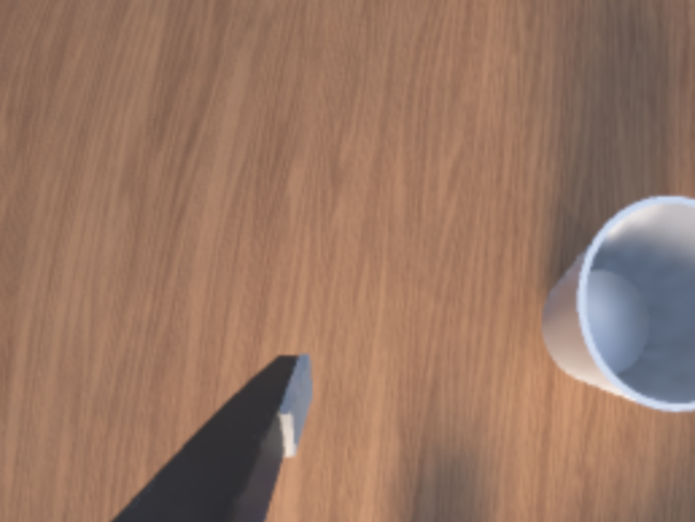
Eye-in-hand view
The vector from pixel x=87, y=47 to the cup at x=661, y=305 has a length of 345 millimeters.
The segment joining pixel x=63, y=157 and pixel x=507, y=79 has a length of 250 millimeters.
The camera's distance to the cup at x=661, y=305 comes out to 351 millimeters.
